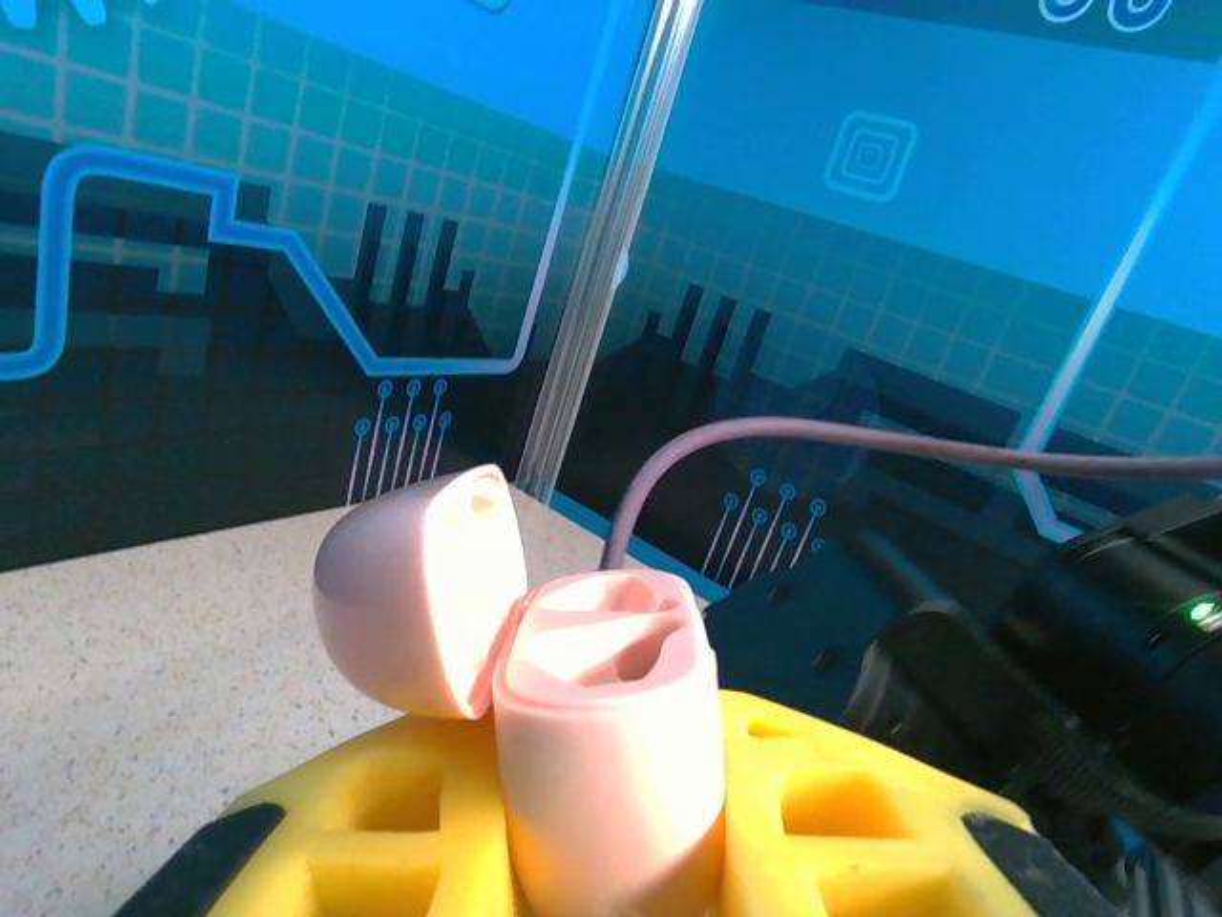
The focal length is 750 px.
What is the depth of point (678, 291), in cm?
85.1
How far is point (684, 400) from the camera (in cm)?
86.3
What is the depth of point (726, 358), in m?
0.83
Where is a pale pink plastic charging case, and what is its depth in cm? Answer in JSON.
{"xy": [611, 765], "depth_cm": 5.7}
